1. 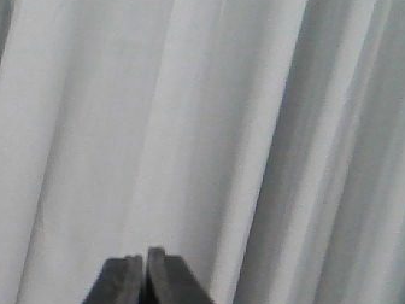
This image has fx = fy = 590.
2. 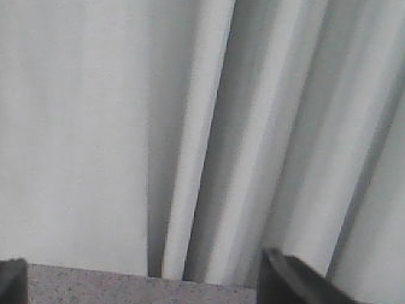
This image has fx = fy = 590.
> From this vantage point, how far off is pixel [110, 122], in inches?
Approx. 23.8 in
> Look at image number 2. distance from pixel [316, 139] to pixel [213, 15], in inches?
Approx. 7.7 in
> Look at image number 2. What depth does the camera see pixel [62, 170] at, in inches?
Approx. 24.8 in
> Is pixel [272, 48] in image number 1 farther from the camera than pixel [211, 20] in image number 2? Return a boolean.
True
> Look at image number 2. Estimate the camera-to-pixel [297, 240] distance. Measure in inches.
Approx. 28.4 in
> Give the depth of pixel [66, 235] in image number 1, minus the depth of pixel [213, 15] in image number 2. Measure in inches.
3.6 in
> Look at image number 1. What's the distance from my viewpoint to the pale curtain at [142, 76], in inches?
Approx. 26.9 in
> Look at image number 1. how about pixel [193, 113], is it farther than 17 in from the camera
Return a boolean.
True
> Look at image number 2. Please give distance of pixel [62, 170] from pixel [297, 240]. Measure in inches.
Approx. 11.5 in
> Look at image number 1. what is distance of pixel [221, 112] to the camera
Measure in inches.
Approx. 27.8 in
